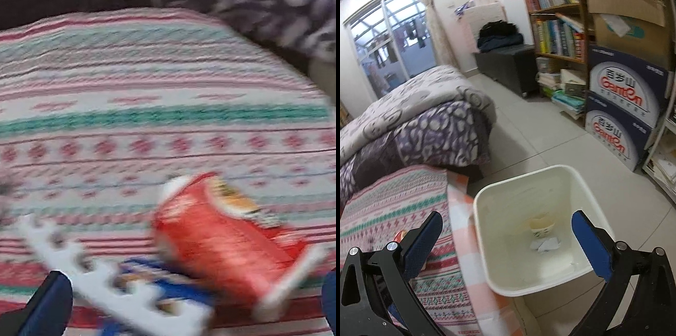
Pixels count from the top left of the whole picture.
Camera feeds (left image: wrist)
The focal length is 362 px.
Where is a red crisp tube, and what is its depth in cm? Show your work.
Pixel: (228, 242)
Edge pixels: (201, 282), (256, 203)
Size in the image = √((256 - 201)² + (282 - 203)²) = 96 px
Physical size ≈ 5.3 cm
Depth = focal length × physical size / size in the image = 362 × 5.3 / 96 = 20.0 cm
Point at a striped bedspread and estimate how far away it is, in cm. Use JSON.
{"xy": [88, 144], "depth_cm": 27.1}
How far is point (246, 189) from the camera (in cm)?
24.9
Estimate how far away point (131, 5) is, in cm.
39.4
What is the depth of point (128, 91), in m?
0.303
